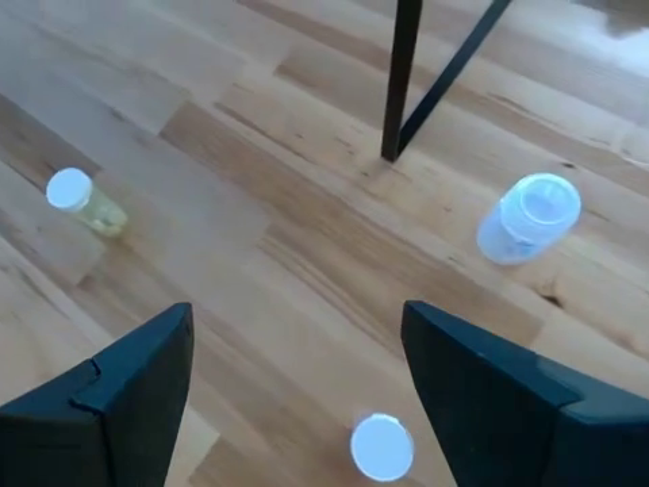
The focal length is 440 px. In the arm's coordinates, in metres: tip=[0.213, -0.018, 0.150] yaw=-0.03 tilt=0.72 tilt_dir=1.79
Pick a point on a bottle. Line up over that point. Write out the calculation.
Bottle: at (532, 218)
Going straight down, the gripper lands at: (339, 363)
Gap right in the picture: about 0.099 m
Gap up in the picture: about 0.062 m
Picture right, in the arm's axes = (cos(yaw), sin(yaw)) = (cos(-0.03), sin(-0.03)) = (1.000, -0.030)
Picture up, in the arm's axes = (-sin(yaw), cos(yaw)) = (0.030, 1.000)
Move = gap right * picture right + gap up * picture up = 0.099 * (1.000, -0.030) + 0.062 * (0.030, 1.000) = (0.101, 0.059) m
Goal = tip + move = (0.213, -0.018) + (0.101, 0.059) = (0.314, 0.041) m
Distance to move = sqrt(0.101^2 + 0.059^2) = 0.117 m
Lined up already (within 0.02 m)? 0.117 >= 0.02, so no
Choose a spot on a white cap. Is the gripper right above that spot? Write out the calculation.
White cap: at (69, 187)
Going straight down, the gripper lands at: (339, 363)
Gap right in the picture: about -0.151 m
Gap up in the picture: about 0.100 m
Picture right, in the arm's axes = (cos(yaw), sin(yaw)) = (cos(-0.03), sin(-0.03)) = (1.000, -0.030)
Picture up, in the arm's axes = (-sin(yaw), cos(yaw)) = (0.030, 1.000)
Move = gap right * picture right + gap up * picture up = -0.151 * (1.000, -0.030) + 0.100 * (0.030, 1.000) = (-0.148, 0.105) m
Goal = tip + move = (0.213, -0.018) + (-0.148, 0.105) = (0.065, 0.087) m
Distance to move = sqrt((-0.148)^2 + 0.105^2) = 0.181 m
Lined up (within 0.02 m)? 0.181 >= 0.02, so no
